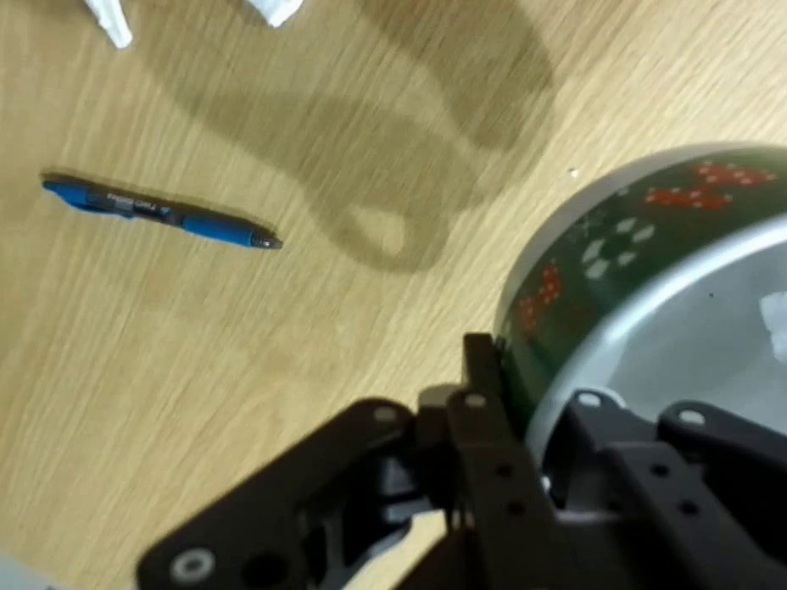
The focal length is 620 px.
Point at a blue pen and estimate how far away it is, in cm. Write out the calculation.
Location: (160, 212)
Endpoints: (41, 184), (281, 244)
Apparent size = √((281 - 41)² + (244 - 184)²) = 247 px
Actual size ≈ 14.1 cm
Distance from the camera = focal length × actual size / apparent size = 620 × 14.1 / 247 = 35.4 cm
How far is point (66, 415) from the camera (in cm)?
44.0
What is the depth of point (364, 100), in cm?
28.5
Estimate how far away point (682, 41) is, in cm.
24.5
